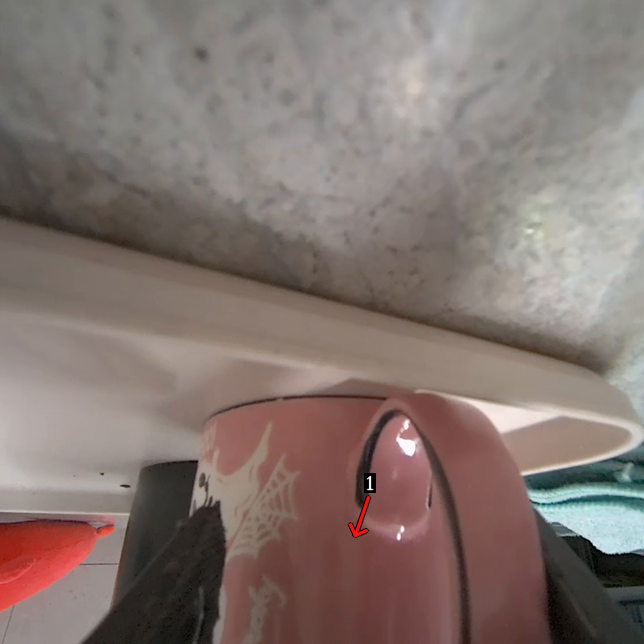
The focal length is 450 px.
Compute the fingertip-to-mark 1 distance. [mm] 4 mm
